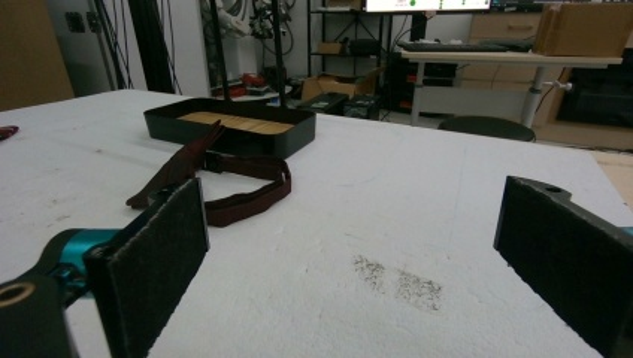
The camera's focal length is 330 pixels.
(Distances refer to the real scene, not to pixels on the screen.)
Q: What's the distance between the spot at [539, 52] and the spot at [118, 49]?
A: They're about 184 cm apart.
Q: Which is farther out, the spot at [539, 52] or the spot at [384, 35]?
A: Farther: the spot at [384, 35]
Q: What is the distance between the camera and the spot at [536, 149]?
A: It's 36 cm away.
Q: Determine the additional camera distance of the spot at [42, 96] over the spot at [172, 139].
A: Close to 128 cm.
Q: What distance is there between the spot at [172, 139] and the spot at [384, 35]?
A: About 300 cm.
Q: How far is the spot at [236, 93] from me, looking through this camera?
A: 277 cm.
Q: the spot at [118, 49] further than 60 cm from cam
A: Yep.
